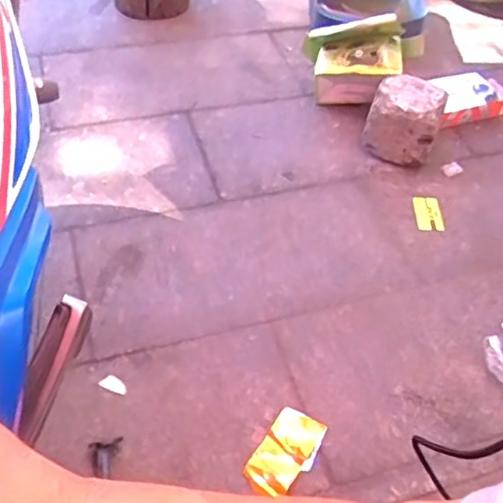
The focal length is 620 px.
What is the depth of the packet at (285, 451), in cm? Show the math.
Endpoints: (310, 416), (259, 494)
Actual size ~ 14.1 cm
Size in the image = sqrt((310 - 259)**2 + (494 - 416)**2) = 93 px
Distance from the camera = focal length * actual size / size in the image = 620 * 14.1 / 93 = 94.0 cm
